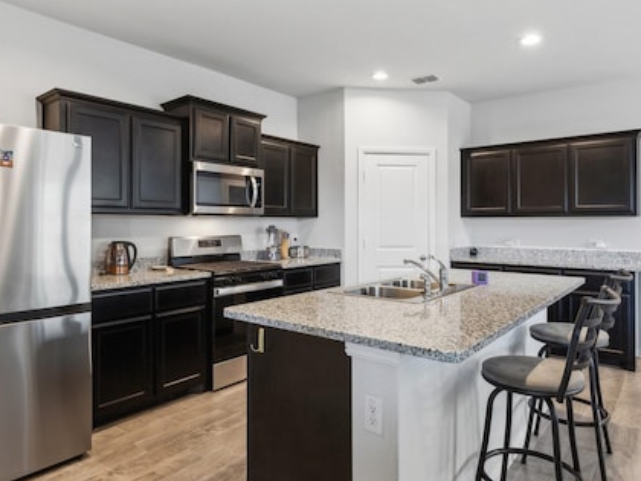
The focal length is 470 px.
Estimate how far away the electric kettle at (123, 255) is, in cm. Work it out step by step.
Endpoints: (121, 240), (121, 275)
True span ≈ 25.9 cm
Span in pixels = 275 - 240 = 35 px
Distance from the camera = focal length × true span / span in pixels = 470 × 25.9 / 35 = 347.8 cm
